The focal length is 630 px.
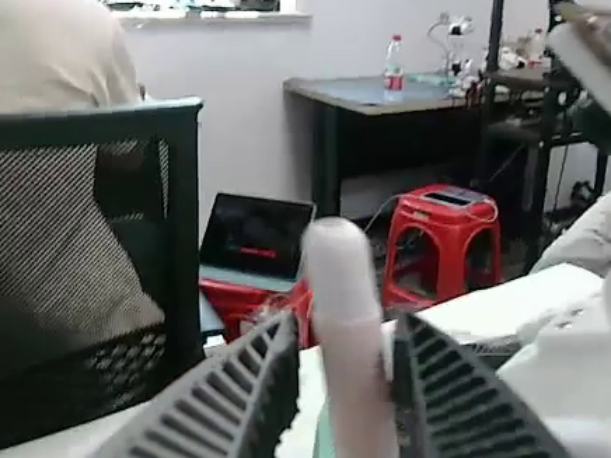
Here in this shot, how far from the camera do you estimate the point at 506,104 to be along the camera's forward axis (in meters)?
2.176

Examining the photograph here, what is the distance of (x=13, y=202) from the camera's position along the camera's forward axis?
60.7cm

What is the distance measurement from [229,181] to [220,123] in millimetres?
229

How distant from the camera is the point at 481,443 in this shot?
0.092 metres

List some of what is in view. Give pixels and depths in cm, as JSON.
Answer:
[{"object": "red stool", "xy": [447, 231], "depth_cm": 196.6}, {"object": "white pen", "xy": [346, 342], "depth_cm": 12.9}]

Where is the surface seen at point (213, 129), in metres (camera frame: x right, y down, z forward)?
(-0.352, -0.382, 2.433)

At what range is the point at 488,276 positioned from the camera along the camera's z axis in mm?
2145

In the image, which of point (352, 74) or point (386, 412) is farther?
point (352, 74)

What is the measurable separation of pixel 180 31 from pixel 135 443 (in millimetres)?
2351

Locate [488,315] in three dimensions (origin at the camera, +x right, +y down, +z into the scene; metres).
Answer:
(0.194, 0.092, 0.666)

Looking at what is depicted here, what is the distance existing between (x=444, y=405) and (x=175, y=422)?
0.136 feet

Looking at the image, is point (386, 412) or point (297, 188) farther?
point (297, 188)

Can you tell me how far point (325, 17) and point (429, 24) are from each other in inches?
20.14

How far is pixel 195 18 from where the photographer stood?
2.287 m

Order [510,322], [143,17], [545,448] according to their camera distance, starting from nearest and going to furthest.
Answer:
[545,448]
[510,322]
[143,17]

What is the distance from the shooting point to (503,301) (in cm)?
69.7

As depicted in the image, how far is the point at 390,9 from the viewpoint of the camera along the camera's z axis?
2.622 m

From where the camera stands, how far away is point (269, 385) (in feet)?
0.360
